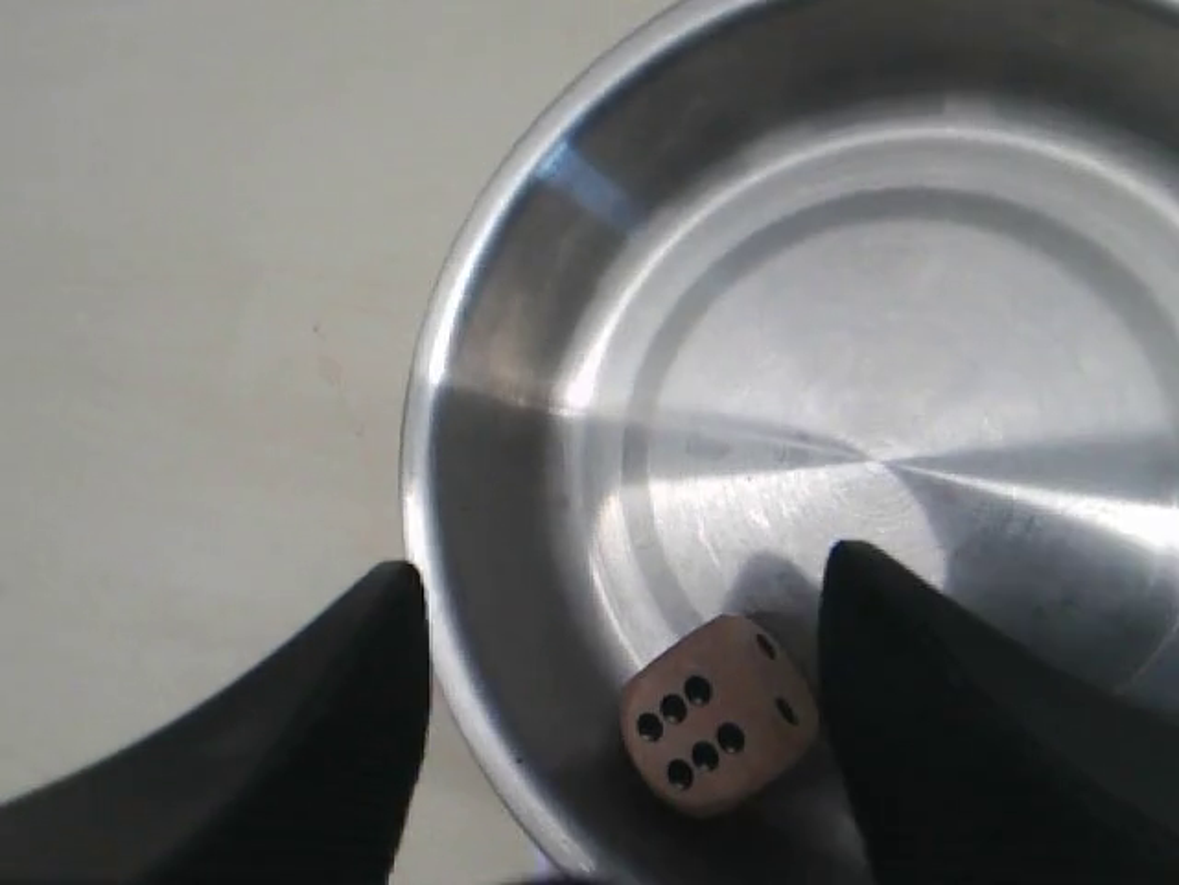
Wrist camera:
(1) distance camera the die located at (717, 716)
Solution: ~16.5 cm
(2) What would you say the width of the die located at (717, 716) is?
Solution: ~3.6 cm
